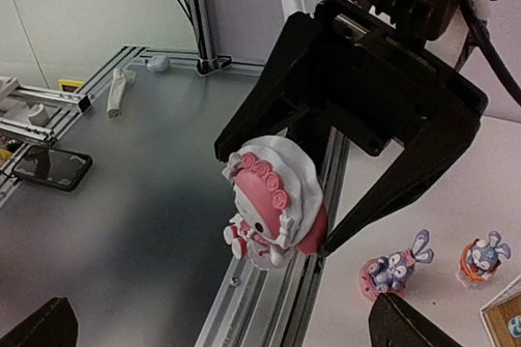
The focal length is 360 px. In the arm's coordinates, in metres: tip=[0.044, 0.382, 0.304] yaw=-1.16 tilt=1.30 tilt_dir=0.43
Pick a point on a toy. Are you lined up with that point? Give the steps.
Toy: pixel (479, 264)
Where the gripper would land, going straight down: below the image
Offset right in the image ≈ 0.280 m
Offset up in the image ≈ 0.107 m
Image right, in the arm's axes = (cos(yaw), sin(yaw)) = (cos(-1.16), sin(-1.16)) = (0.399, -0.917)
Image up, in the arm's axes = (-sin(yaw), cos(yaw)) = (0.917, 0.399)
Move = offset right × image right + offset up × image up = 0.280 × (0.399, -0.917) + 0.107 × (0.917, 0.399) = (0.210, -0.214) m
Goal = tip + move = (0.044, 0.382) + (0.210, -0.214) = (0.254, 0.168) m
Distance to move = √(0.210² + (-0.214)²) = 0.300 m
Lined up (within 0.02 m)? 0.300 ≥ 0.02, so no
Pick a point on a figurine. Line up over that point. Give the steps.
Figurine: pixel (384, 275)
Where the gripper would land, going straight down: below the image
Offset right in the image ≈ 0.167 m
Offset up in the image ≈ 0.133 m
Image right, in the arm's axes = (cos(yaw), sin(yaw)) = (cos(-1.16), sin(-1.16)) = (0.399, -0.917)
Image up, in the arm's axes = (-sin(yaw), cos(yaw)) = (0.917, 0.399)
Move = offset right × image right + offset up × image up = 0.167 × (0.399, -0.917) + 0.133 × (0.917, 0.399) = (0.189, -0.100) m
Goal = tip + move = (0.044, 0.382) + (0.189, -0.100) = (0.233, 0.282) m
Distance to move = √(0.189² + (-0.100)²) = 0.214 m
Lined up already (within 0.02 m)? 0.214 ≥ 0.02, so no
